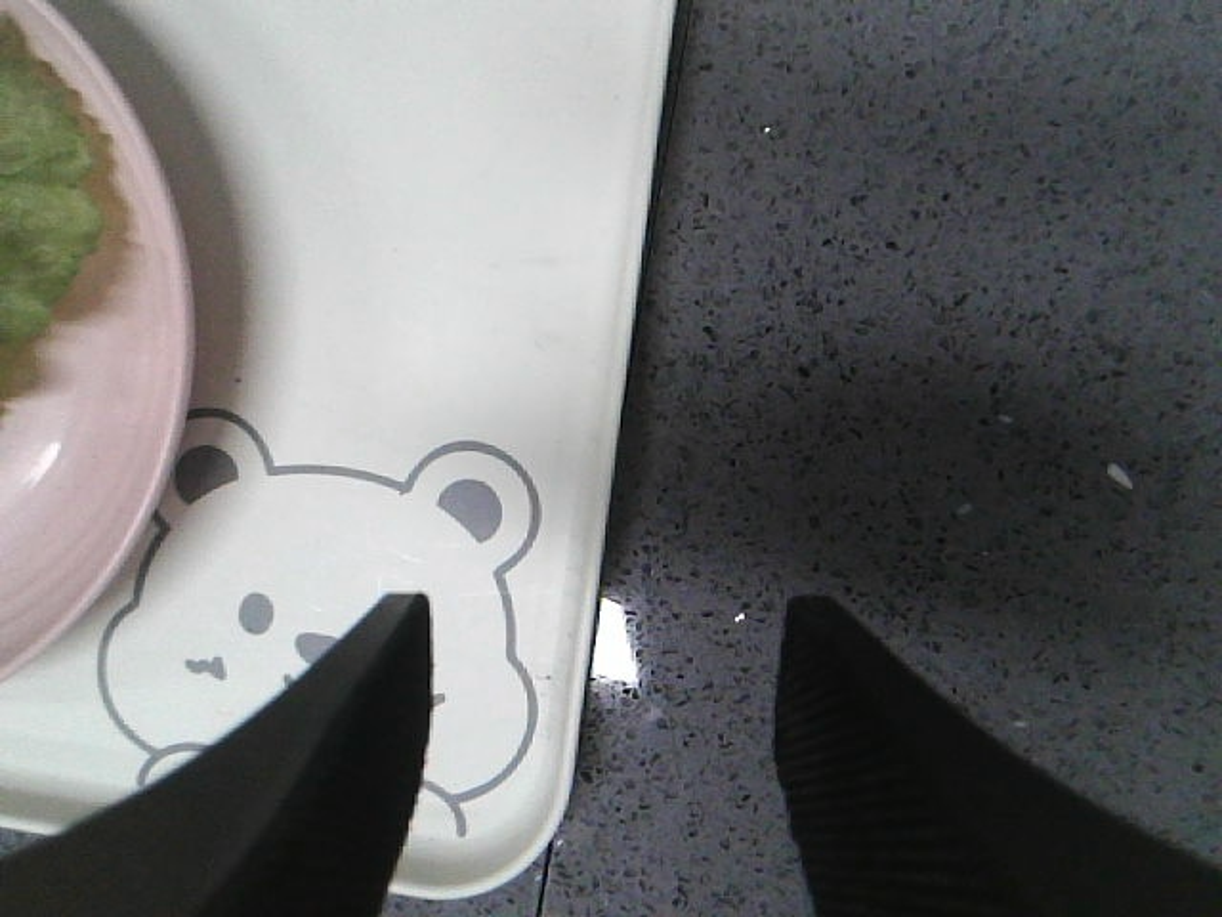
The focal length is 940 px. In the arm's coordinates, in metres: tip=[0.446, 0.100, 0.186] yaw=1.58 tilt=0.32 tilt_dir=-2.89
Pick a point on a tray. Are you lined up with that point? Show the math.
Tray: pixel (409, 182)
Where the gripper would land: (640, 523)
Offset right in the image: about -0.059 m
Offset up in the image: about 0.084 m
Image right, in the arm's axes = (cos(yaw), sin(yaw)) = (cos(1.58), sin(1.58)) = (-0.009, 1.000)
Image up, in the arm's axes = (-sin(yaw), cos(yaw)) = (-1.000, -0.009)
Move = offset right * image right + offset up * image up = -0.059 * (-0.009, 1.000) + 0.084 * (-1.000, -0.009) = (-0.083, -0.060) m
Goal = tip + move = (0.446, 0.100) + (-0.083, -0.060) = (0.363, 0.040) m
Length of the move = sqrt((-0.083)^2 + (-0.060)^2) = 0.102 m
Lined up (within 0.02 m)? 0.102 >= 0.02, so no
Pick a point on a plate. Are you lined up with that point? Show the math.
Plate: pixel (90, 425)
Where the gripper would land: (640, 523)
Offset right in the image: about -0.141 m
Offset up in the image: about 0.021 m
Image right, in the arm's axes = (cos(yaw), sin(yaw)) = (cos(1.58), sin(1.58)) = (-0.009, 1.000)
Image up, in the arm's axes = (-sin(yaw), cos(yaw)) = (-1.000, -0.009)
Move = offset right * image right + offset up * image up = -0.141 * (-0.009, 1.000) + 0.021 * (-1.000, -0.009) = (-0.020, -0.141) m
Goal = tip + move = (0.446, 0.100) + (-0.020, -0.141) = (0.426, -0.041) m
Length of the move = sqrt((-0.020)^2 + (-0.141)^2) = 0.142 m
Lined up (within 0.02 m)? 0.142 >= 0.02, so no
